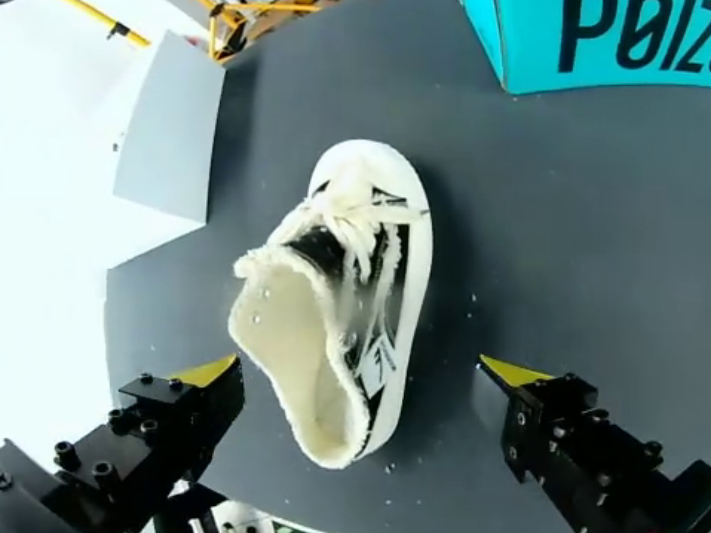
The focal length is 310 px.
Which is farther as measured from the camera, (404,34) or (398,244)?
(404,34)

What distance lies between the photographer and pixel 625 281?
0.170 m

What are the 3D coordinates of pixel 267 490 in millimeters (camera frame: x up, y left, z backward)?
(-260, 102, -284)

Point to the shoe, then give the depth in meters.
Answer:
(337, 293), 0.156 meters

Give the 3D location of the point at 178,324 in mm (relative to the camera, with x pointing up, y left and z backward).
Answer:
(-81, 243, -378)

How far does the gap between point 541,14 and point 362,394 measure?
282mm

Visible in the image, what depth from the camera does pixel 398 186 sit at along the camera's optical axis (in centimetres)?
21.4

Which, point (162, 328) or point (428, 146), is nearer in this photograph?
point (428, 146)

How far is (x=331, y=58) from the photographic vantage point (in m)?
0.321

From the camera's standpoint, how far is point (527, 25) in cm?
14.5

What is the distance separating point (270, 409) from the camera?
0.960 ft

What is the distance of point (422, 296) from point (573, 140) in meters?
0.184

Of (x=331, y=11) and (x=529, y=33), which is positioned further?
(x=331, y=11)

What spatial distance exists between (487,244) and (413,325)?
0.274ft

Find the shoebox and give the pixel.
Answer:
[627, 5]

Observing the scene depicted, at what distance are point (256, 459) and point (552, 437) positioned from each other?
0.339 m

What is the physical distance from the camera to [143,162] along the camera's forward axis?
11.32 inches

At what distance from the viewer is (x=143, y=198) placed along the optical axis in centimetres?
28.8

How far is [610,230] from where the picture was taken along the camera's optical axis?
17.9 centimetres
